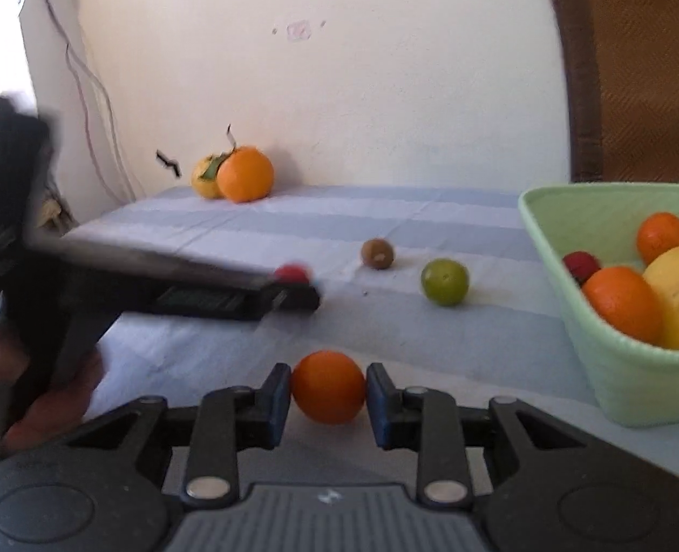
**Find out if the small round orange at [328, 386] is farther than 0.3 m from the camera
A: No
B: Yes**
A: No

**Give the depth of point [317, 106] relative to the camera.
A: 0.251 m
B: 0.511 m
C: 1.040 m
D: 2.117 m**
B: 0.511 m

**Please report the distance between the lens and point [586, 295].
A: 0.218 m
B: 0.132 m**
B: 0.132 m

